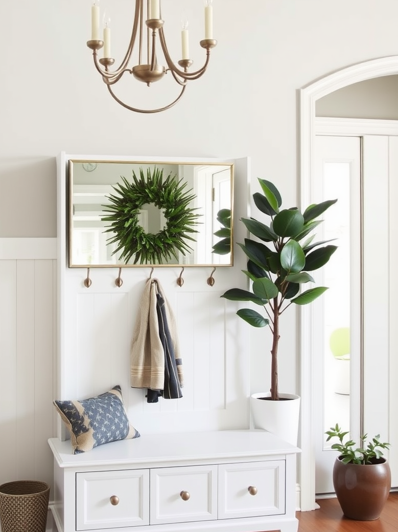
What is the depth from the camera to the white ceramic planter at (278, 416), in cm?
365.2
